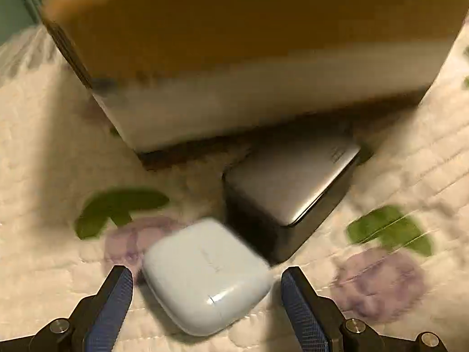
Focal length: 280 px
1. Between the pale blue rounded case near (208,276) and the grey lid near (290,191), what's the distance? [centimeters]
4.7 cm
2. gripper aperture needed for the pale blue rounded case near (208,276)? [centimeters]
4.2 cm
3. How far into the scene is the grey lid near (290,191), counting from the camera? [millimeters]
109 mm
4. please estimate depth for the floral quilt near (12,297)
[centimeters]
11.7 cm
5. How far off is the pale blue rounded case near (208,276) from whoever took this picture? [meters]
0.103 m
